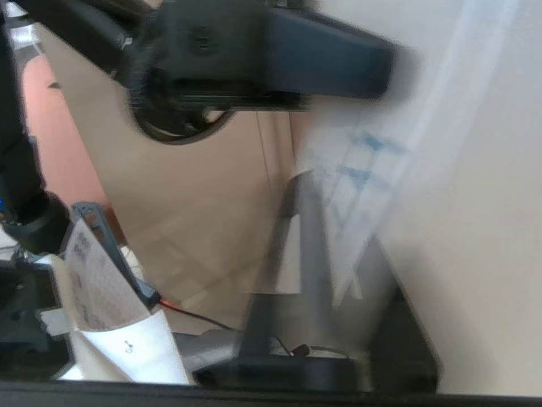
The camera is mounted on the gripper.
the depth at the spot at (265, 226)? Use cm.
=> Approx. 100.7 centimetres.
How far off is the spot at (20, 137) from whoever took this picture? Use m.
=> Approx. 0.484 metres.
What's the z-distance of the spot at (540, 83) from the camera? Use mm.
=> Approx. 314 millimetres.
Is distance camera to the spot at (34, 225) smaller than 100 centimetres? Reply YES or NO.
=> YES.
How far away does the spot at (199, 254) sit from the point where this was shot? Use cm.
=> Approx. 99.9 centimetres.
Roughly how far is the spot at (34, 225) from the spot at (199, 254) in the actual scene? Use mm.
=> Approx. 482 millimetres.
